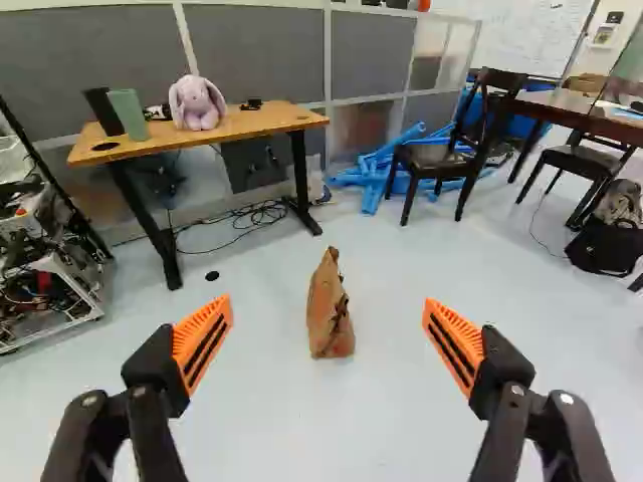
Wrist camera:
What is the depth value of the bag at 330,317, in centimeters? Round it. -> 88cm.
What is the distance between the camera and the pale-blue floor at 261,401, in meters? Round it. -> 0.88m.
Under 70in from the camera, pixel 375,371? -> Yes.
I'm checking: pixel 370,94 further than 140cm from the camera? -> Yes.
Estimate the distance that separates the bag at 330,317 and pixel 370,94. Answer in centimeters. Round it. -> 191cm.
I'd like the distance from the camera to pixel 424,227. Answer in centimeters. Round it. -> 172cm.
